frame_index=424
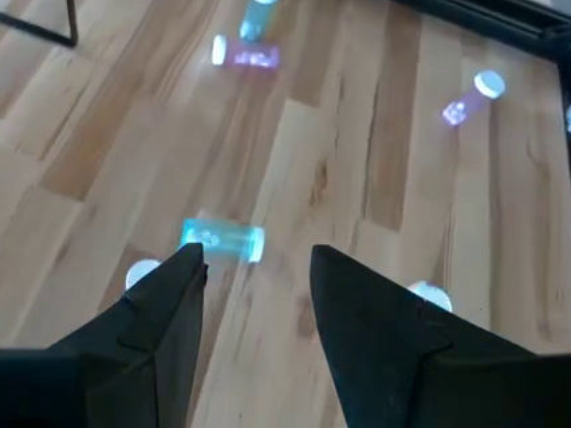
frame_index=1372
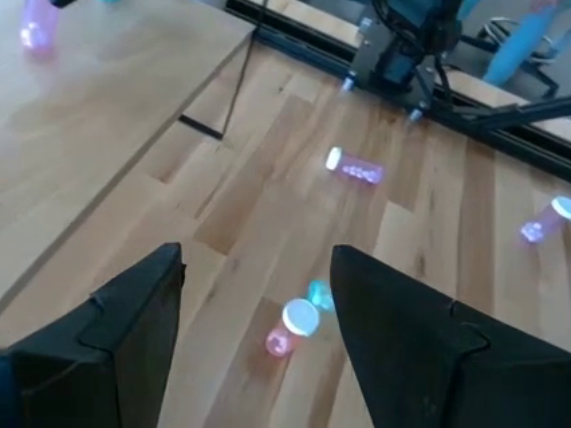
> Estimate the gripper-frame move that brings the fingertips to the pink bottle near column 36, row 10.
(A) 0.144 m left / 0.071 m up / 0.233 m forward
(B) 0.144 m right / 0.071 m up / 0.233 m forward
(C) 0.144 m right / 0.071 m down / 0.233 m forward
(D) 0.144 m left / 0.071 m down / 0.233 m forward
A
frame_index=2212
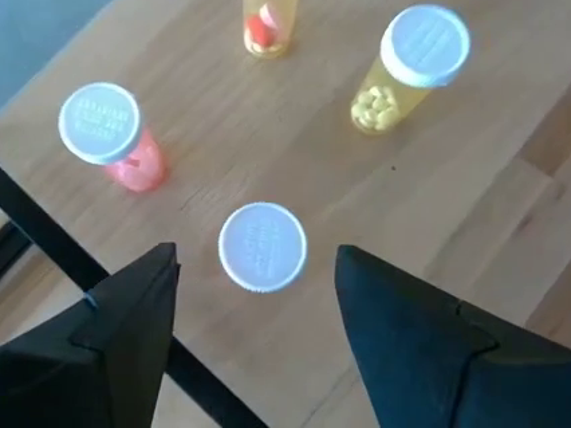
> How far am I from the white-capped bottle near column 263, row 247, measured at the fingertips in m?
0.019 m
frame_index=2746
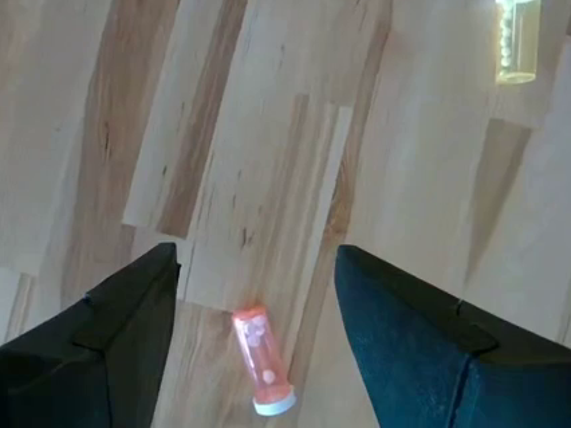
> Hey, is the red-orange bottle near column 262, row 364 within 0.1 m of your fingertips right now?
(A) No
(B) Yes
A
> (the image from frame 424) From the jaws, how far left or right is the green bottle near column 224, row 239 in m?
0.012 m left
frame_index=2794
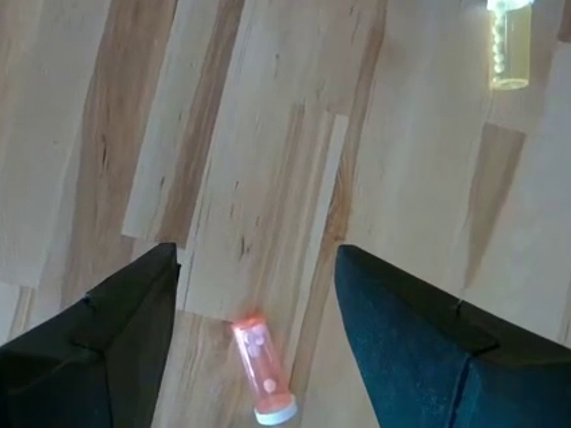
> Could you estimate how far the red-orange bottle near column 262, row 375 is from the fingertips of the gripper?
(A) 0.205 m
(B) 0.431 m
A
